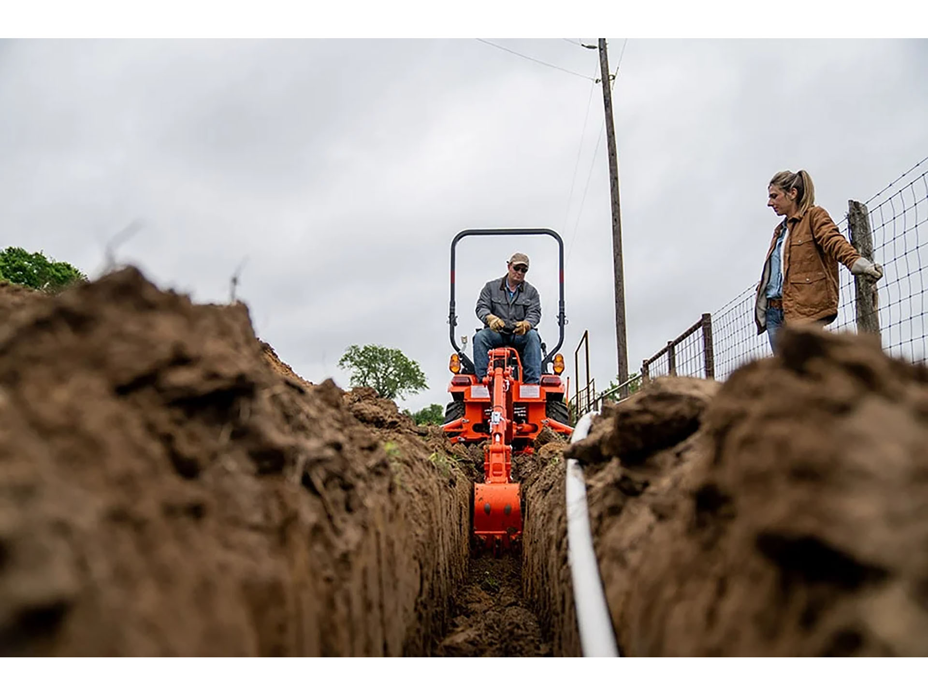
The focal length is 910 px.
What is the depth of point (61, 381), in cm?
248.0
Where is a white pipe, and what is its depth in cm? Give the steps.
Location: (587, 563)
Edges: (581, 418), (596, 656)
Size in the image = sqrt((596 - 581)^2 + (656 - 418)^2) = 238 px
Physical size: about 78.1 cm
Depth = focal length * physical size / size in the image = 910 * 78.1 / 238 = 298.6 cm
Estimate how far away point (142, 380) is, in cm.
257.7
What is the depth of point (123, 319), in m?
2.62
